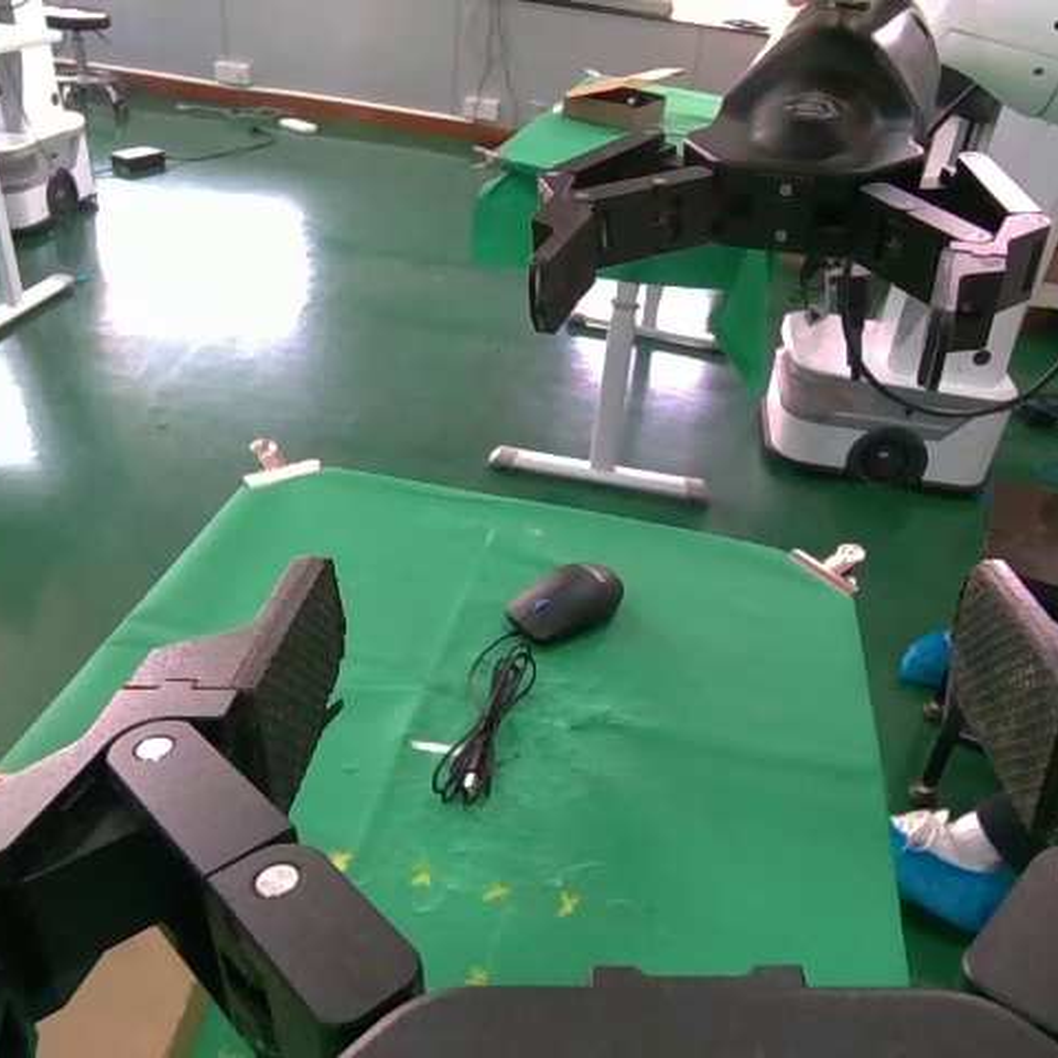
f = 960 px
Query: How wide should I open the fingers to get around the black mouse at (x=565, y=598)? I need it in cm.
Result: approx. 5.7 cm
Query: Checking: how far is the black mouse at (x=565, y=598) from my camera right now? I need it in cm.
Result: approx. 76.4 cm
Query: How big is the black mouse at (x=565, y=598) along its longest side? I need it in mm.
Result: approx. 96 mm
